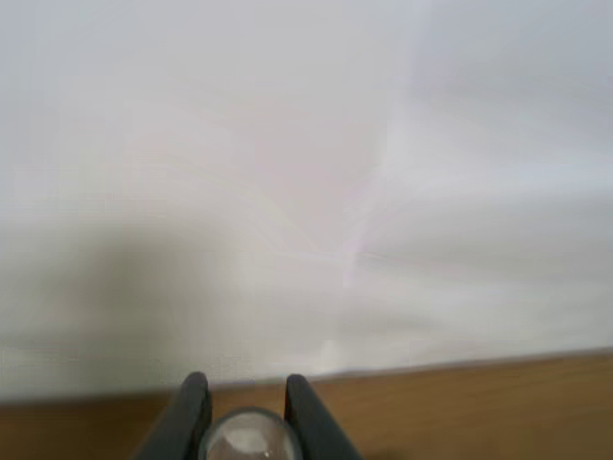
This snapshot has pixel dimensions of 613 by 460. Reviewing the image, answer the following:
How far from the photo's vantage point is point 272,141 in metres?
0.270

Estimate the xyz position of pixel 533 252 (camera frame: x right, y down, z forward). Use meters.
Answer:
(0.187, 0.019, 0.400)

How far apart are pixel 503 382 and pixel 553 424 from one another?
5.3cm

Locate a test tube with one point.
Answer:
[248, 449]

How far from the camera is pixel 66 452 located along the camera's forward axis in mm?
356

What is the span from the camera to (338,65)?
25.0cm

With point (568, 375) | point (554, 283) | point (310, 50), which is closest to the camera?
point (310, 50)

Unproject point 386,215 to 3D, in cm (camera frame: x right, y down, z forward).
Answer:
(5.6, -1.0, 33.3)

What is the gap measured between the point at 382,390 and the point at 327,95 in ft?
1.024

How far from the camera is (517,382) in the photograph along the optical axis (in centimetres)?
48.8

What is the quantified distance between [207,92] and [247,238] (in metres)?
0.112

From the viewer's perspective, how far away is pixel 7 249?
0.274 meters

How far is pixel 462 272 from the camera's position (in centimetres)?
39.7

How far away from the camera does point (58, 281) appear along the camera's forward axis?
0.301 meters

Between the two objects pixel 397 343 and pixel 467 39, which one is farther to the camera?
pixel 397 343

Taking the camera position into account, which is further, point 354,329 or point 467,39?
point 354,329

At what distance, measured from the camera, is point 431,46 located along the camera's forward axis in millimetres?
257

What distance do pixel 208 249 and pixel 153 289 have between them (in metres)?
0.057
